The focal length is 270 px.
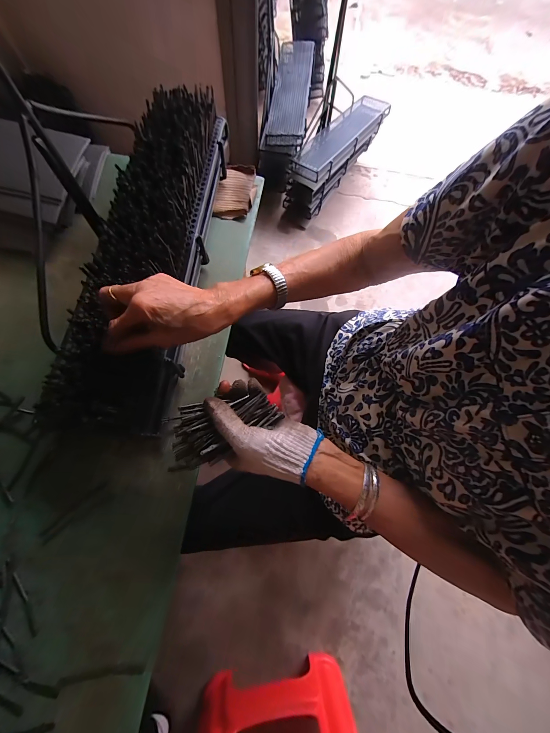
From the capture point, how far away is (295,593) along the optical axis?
84.9 cm

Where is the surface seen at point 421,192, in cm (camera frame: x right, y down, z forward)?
(76.8, -91.3, 144.1)

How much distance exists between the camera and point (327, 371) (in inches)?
19.53

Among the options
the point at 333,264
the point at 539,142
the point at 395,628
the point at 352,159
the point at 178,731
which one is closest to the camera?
the point at 539,142

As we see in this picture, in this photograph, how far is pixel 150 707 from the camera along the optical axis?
67.4 cm

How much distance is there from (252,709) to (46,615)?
63.0 cm

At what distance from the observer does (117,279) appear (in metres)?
0.359

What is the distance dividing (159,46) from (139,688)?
5.636 feet

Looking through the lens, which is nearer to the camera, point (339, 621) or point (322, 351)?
point (322, 351)

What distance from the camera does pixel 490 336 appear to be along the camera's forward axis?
193 millimetres

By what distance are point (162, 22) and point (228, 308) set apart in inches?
51.04

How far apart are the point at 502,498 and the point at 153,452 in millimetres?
403

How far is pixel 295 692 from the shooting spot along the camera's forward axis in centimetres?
66.6

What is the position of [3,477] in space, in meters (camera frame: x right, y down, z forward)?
(-0.378, 0.155, 0.382)

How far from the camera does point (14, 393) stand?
0.424 m

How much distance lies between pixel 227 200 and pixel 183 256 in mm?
227

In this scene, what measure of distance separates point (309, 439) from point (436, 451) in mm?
122

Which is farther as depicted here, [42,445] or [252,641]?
[252,641]

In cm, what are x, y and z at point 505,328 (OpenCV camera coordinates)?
(15.3, -2.5, 18.2)

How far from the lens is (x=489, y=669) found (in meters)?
0.811

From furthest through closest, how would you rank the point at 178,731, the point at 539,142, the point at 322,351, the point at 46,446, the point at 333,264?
the point at 178,731 → the point at 322,351 → the point at 46,446 → the point at 333,264 → the point at 539,142

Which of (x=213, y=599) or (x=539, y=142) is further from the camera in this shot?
(x=213, y=599)

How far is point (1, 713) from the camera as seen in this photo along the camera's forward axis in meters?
0.297
